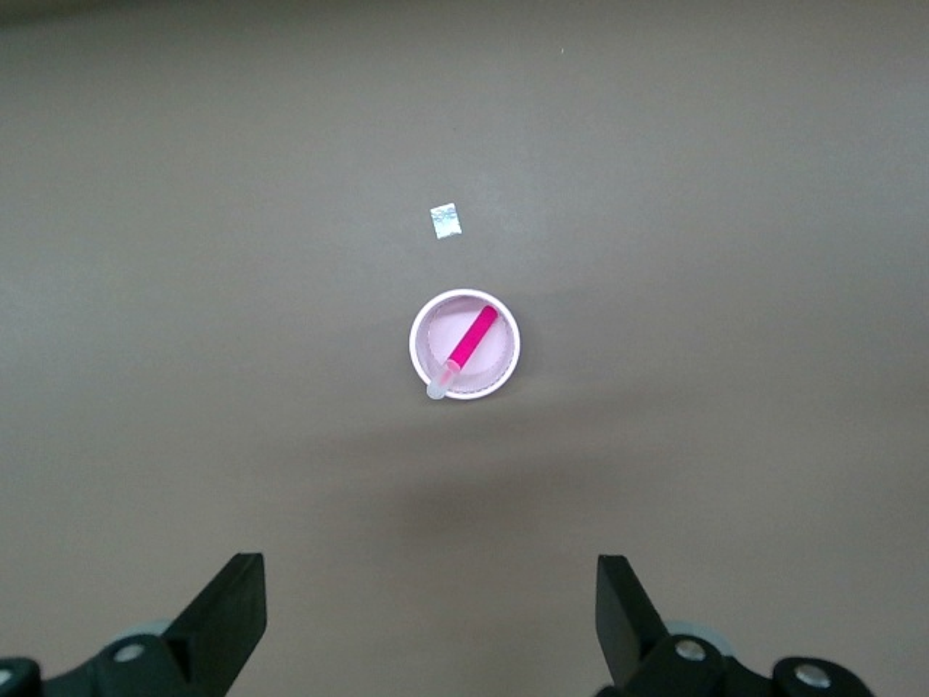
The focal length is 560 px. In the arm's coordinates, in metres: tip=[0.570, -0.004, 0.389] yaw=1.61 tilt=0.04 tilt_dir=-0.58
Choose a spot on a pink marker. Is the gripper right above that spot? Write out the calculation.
Pink marker: pixel (443, 381)
Going straight down, the gripper lands at: (467, 372)
Offset right in the picture ≈ -0.020 m
Offset up in the picture ≈ 0.002 m
Picture right, in the arm's axes = (cos(yaw), sin(yaw)) = (cos(1.61), sin(1.61)) = (-0.039, 0.999)
Picture up, in the arm's axes = (-sin(yaw), cos(yaw)) = (-0.999, -0.039)
Move = offset right × picture right + offset up × picture up = -0.020 × (-0.039, 0.999) + 0.002 × (-0.999, -0.039) = (-0.001, -0.020) m
Target = tip + move = (0.570, -0.004) + (-0.001, -0.020) = (0.569, -0.024) m
Distance to move = √((-0.001)² + (-0.020)²) = 0.02002 m
Lined up (within 0.02 m)? 0.02002 ≥ 0.02, so no
